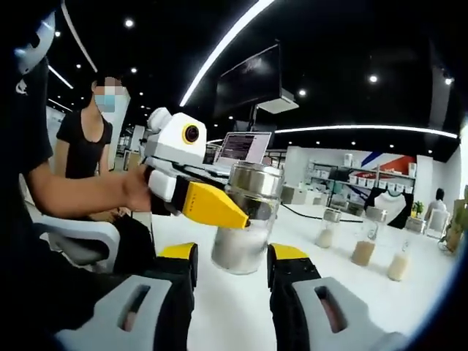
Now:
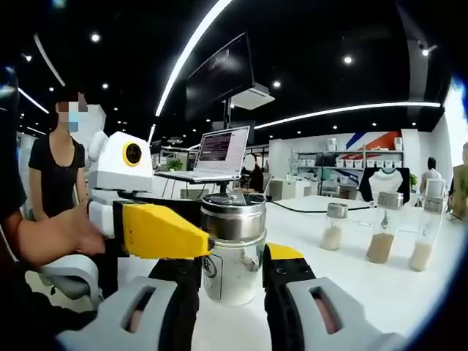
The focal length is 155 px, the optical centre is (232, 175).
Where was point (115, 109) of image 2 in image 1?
[141, 94]
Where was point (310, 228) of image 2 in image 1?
[310, 229]
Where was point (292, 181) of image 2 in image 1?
[304, 190]
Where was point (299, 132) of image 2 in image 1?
[318, 143]
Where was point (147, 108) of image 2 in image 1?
[172, 97]
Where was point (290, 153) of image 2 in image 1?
[306, 162]
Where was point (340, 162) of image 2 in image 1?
[353, 179]
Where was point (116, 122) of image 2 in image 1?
[139, 106]
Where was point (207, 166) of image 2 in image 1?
[227, 163]
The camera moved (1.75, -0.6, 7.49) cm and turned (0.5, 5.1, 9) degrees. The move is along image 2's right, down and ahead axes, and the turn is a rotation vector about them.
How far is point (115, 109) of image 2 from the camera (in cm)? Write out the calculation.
In image 1: (141, 94)
Lens distortion: too large to triangulate
Depth ≈ 374.9 cm
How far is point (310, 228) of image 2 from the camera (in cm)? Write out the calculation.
In image 1: (310, 229)
Lens distortion: too large to triangulate
Depth ≈ 35.9 cm
